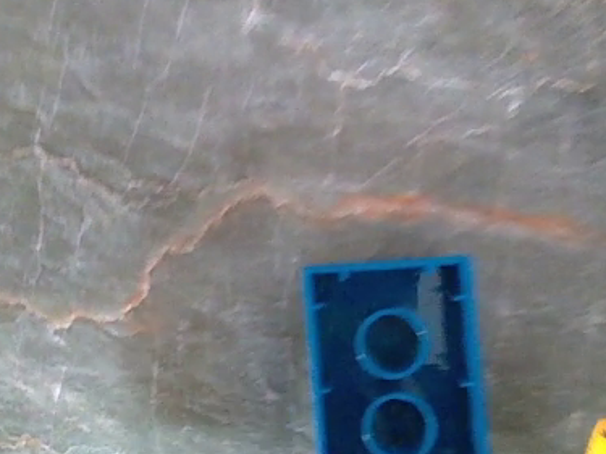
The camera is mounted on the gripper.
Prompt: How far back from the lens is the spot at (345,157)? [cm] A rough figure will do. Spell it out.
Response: Fifteen centimetres

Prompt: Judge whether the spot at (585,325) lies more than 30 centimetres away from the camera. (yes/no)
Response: No

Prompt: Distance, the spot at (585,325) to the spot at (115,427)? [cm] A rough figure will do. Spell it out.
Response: Eleven centimetres

